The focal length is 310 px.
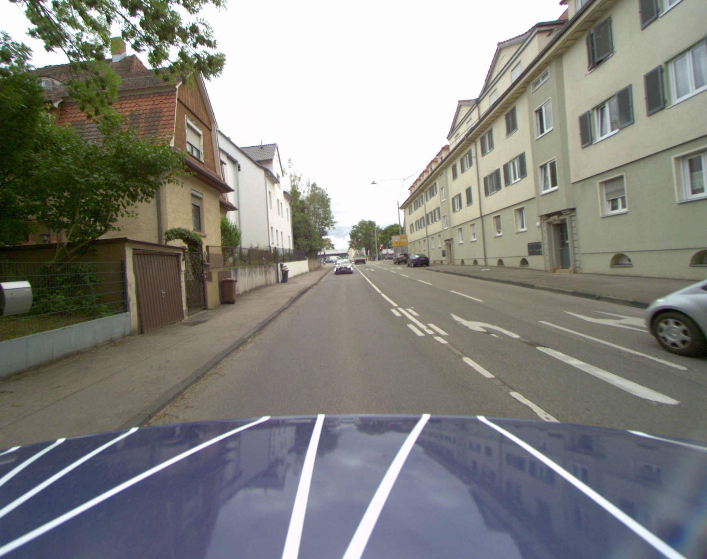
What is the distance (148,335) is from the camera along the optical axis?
675 cm

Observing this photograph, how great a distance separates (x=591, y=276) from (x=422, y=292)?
721 centimetres

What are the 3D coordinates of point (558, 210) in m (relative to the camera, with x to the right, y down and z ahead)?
(9.54, -3.29, 15.58)

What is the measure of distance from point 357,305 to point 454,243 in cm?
2274

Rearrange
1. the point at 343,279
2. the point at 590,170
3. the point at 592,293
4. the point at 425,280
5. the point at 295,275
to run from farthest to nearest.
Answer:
1. the point at 295,275
2. the point at 343,279
3. the point at 425,280
4. the point at 590,170
5. the point at 592,293

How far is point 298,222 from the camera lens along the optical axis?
37102 millimetres

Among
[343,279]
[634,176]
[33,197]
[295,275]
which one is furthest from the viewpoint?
[295,275]

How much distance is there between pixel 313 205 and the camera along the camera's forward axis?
42.3 metres

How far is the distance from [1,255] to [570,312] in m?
13.4

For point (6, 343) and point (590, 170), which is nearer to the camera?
point (6, 343)

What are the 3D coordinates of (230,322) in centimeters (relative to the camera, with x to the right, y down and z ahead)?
(-345, 118, 842)

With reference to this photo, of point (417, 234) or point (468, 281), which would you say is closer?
point (468, 281)

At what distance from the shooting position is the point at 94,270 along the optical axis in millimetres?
6021

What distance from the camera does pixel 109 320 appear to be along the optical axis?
19.7 feet

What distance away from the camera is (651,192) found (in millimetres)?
11376

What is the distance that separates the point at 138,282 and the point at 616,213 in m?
16.6

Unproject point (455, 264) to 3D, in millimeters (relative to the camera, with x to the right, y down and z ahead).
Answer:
(9675, -1547, 31315)

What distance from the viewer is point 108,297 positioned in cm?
603

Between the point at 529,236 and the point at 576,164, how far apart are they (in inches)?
196

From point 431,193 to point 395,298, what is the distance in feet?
93.9

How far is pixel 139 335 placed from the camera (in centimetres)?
646

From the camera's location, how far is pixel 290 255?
26187 mm

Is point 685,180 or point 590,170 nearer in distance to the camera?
point 685,180
